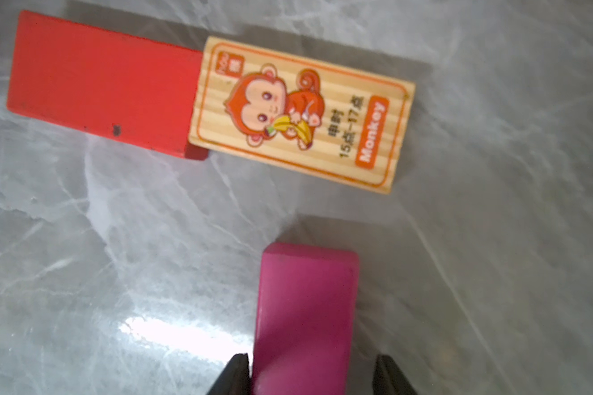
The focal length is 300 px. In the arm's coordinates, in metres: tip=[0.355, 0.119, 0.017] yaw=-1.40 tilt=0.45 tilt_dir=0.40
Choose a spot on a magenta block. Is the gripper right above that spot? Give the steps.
Magenta block: at (304, 328)
Spot straight below the gripper: (313, 372)
Offset right in the picture ≈ -0.002 m
Offset up in the picture ≈ 0.019 m
Picture right, in the arm's axes = (cos(yaw), sin(yaw)) = (cos(-1.40), sin(-1.40)) = (0.170, -0.985)
Picture up, in the arm's axes = (-sin(yaw), cos(yaw)) = (0.985, 0.170)
Move = offset right * picture right + offset up * picture up = -0.002 * (0.170, -0.985) + 0.019 * (0.985, 0.170) = (0.018, 0.005) m
Goal = tip + move = (0.355, 0.119) + (0.018, 0.005) = (0.373, 0.124) m
Length of the move = sqrt(0.018^2 + 0.005^2) = 0.019 m
Lined up (within 0.02 m)? 0.019 < 0.02, so yes
